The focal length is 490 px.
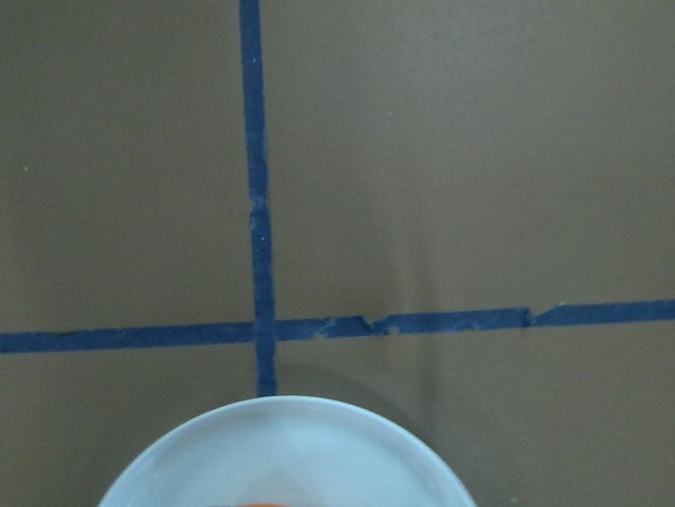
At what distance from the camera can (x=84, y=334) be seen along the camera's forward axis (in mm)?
229

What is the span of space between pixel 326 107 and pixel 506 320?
13.4 cm

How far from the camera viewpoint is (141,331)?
0.230m

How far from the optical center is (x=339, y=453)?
221mm

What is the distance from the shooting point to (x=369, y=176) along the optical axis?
0.771 ft

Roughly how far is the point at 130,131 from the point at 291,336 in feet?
0.411

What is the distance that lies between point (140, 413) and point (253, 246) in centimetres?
9.4

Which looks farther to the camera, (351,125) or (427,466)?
(351,125)

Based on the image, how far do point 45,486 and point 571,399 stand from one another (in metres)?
0.250

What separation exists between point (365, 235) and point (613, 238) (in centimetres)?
12.0

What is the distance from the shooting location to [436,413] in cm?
23.0

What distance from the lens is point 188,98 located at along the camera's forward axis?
23.6cm

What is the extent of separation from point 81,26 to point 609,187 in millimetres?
269

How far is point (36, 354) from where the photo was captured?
0.228 meters

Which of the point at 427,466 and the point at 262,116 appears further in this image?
the point at 262,116

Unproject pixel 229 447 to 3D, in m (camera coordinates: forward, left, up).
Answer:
(0.218, 0.049, -0.087)

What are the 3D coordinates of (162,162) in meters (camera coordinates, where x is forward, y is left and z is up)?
(0.234, 0.084, 0.043)

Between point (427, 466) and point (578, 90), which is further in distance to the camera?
point (578, 90)

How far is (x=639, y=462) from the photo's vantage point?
23.1 centimetres

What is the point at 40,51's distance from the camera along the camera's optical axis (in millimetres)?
236

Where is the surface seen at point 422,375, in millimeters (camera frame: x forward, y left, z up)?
(231, -40, -58)
